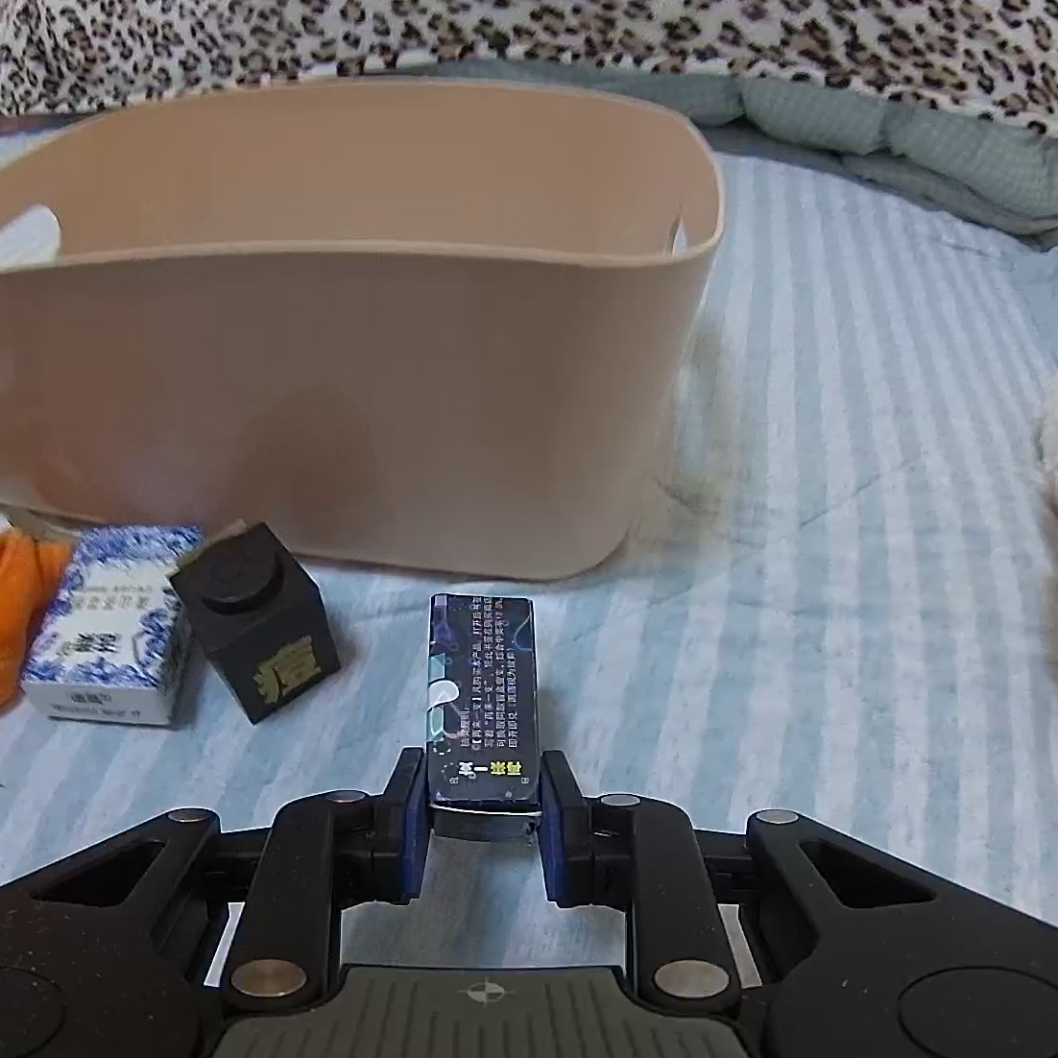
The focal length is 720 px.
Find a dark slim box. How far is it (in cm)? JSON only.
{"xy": [483, 688], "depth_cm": 12.9}
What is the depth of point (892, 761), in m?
0.185
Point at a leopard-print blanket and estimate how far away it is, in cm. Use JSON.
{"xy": [585, 17], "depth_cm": 44.0}
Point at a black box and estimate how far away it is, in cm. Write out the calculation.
Location: (259, 623)
Opposite edges: (203, 652), (312, 579)
Span in pixels = √((312 - 203)² + (652 - 579)²) = 131 px
Physical span ≈ 3.3 cm
Depth = focal length · physical span / span in pixels = 720 · 3.3 / 131 = 18.1 cm
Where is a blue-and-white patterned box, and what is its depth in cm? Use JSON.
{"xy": [114, 637], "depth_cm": 18.2}
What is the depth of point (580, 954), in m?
0.156
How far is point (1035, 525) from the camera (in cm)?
24.3
